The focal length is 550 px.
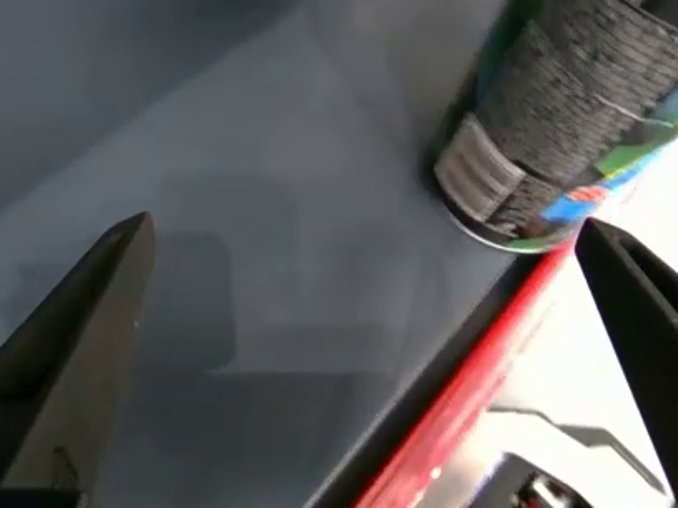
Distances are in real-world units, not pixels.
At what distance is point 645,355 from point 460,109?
0.325 ft

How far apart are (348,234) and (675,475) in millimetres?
120

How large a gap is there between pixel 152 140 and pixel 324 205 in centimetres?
6.6

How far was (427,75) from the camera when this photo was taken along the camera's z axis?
224mm

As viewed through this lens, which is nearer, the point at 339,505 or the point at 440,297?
the point at 339,505

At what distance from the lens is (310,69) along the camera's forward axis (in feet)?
0.712

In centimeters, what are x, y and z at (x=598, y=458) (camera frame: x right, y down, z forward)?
(45.8, 36.1, 96.0)

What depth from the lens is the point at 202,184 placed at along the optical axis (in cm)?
19.0

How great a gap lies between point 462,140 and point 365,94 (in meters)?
0.058

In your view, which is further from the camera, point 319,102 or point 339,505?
point 319,102

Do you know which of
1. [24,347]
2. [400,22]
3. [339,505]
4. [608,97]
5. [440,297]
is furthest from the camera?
[400,22]

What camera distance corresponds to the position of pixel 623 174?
0.151 metres

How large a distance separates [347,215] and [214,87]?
0.237 feet

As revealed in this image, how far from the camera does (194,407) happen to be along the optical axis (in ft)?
0.526

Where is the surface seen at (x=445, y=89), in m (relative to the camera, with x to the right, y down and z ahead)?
(0.043, -0.067, 0.223)

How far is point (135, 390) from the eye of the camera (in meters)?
0.160

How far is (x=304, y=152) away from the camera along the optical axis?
0.201 meters

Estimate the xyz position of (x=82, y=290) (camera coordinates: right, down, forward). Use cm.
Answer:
(-4.5, 0.6, 9.4)

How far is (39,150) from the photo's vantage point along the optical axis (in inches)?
7.34

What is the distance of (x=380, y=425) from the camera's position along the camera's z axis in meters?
0.166

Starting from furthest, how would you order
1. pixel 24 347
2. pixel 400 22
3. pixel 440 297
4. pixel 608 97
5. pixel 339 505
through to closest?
1. pixel 400 22
2. pixel 440 297
3. pixel 339 505
4. pixel 608 97
5. pixel 24 347

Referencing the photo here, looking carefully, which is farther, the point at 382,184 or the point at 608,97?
the point at 382,184

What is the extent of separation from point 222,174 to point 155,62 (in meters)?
0.056
